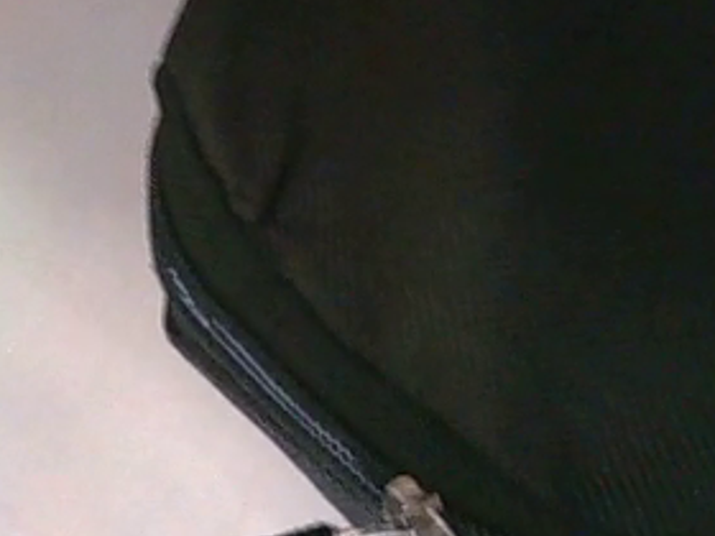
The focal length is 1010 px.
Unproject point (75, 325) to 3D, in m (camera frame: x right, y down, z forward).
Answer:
(-0.085, 0.017, 0.296)

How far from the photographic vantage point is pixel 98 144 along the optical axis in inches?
11.71

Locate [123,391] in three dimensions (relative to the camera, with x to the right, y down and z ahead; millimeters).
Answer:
(-67, 36, 285)

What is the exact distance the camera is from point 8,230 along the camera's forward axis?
313mm

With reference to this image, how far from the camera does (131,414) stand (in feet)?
0.926

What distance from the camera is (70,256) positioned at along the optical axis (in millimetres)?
300

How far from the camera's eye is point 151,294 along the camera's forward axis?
0.282 metres

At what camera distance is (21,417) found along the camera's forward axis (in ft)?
0.996

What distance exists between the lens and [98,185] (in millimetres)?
296

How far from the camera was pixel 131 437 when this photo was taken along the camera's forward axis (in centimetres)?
28.2

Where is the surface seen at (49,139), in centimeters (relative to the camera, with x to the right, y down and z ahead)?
(-9.7, -4.1, 30.8)

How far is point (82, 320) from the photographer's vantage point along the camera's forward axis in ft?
0.965
